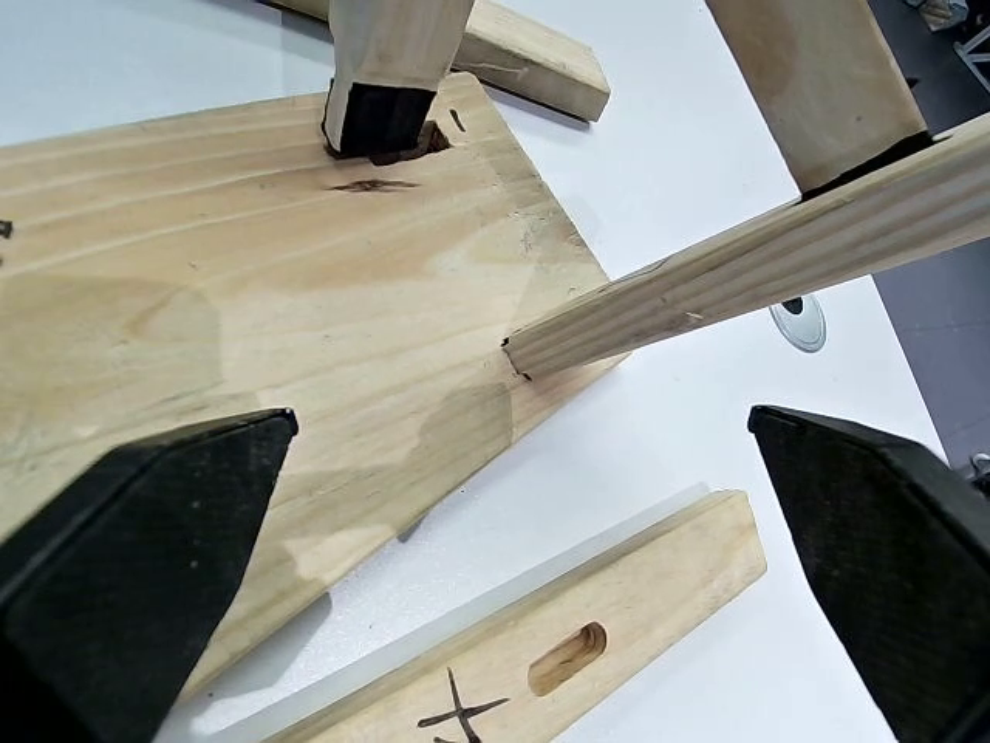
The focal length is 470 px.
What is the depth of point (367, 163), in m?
0.18
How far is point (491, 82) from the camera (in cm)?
24.9
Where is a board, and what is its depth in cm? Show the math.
Position in the image: (204, 270)
Edges: (102, 132), (406, 525)
Size in pixels = √((406 - 102)² + (525 - 132)²) = 497 px
True size ≈ 14.7 cm
Depth = focal length × true size / size in pixels = 470 × 14.7 / 497 = 13.9 cm
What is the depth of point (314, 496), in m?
0.13
